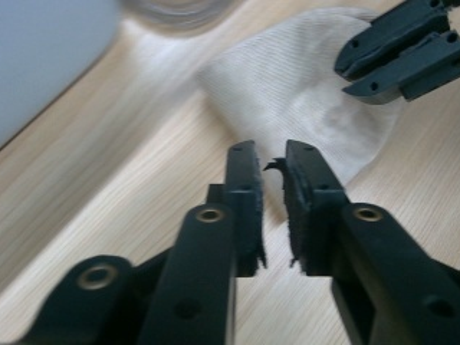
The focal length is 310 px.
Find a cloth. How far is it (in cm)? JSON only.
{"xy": [270, 82], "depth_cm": 15.1}
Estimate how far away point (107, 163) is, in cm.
15.1
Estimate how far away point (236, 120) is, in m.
0.151
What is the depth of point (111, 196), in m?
0.149
